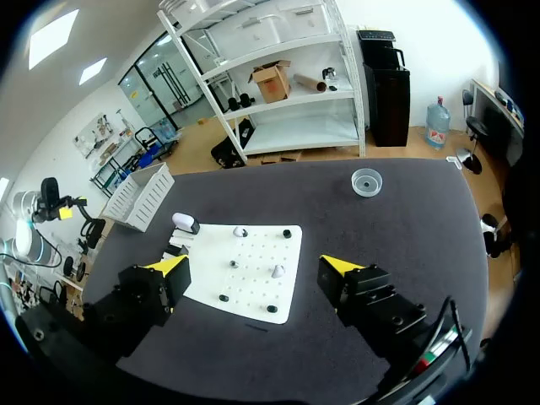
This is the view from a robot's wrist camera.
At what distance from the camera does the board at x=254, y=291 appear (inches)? Somewhere near 9.6 in.
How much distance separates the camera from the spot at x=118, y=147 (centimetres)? The depth is 296.8 cm.
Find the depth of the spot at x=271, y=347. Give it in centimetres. It's about 18.2 cm away.
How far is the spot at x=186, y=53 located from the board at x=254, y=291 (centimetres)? Just about 148.3 cm.
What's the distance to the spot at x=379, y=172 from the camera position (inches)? Close to 11.8 in.
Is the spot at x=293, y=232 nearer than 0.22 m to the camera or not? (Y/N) N
